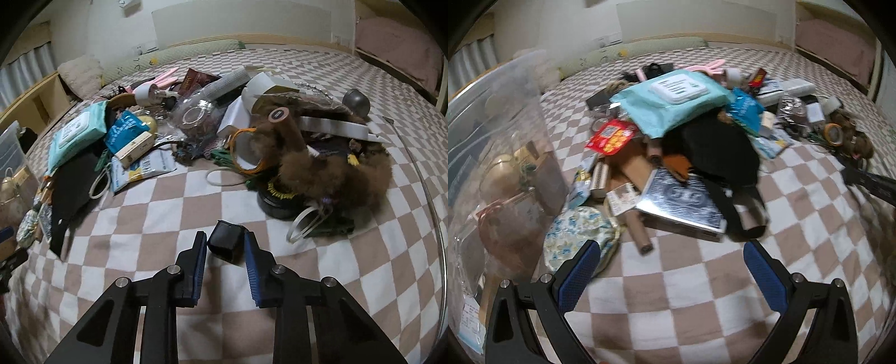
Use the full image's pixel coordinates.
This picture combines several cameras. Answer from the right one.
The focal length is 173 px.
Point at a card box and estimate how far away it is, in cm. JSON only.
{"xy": [683, 204], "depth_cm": 16.8}
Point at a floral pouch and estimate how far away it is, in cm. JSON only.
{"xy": [577, 235], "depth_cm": 15.8}
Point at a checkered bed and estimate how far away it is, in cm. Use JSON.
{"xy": [686, 283], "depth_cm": 14.0}
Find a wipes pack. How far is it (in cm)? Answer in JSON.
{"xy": [672, 98], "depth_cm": 18.6}
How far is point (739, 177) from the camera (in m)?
0.171
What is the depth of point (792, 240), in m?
0.143
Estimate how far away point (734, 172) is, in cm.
17.3
